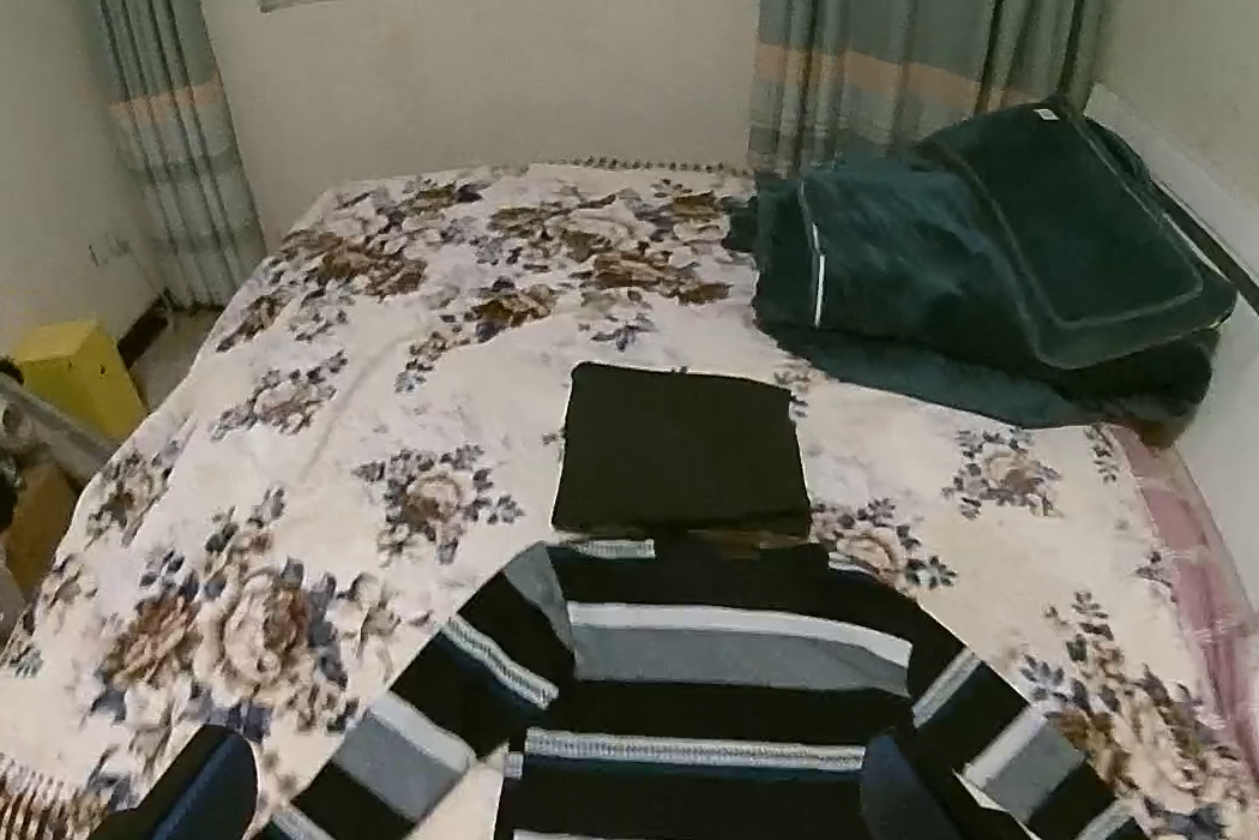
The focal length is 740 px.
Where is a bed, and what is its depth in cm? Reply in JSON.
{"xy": [359, 409], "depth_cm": 107.4}
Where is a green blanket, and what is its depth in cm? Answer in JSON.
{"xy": [988, 283], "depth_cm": 96.9}
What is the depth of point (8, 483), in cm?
133.5
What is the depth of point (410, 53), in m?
1.638
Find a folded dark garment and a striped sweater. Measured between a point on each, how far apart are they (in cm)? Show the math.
Folded dark garment: pixel (682, 451), depth ≈ 88.8 cm
Striped sweater: pixel (700, 787), depth ≈ 67.8 cm
Gap across the image ≈ 34.5 cm
Depth gap = 88.8 − 67.8 = 21.0 cm
Total distance = √(gap across the image² + depth gap²) = √(34.5² + 21.0²) = 40.4 cm
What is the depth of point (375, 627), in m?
0.823
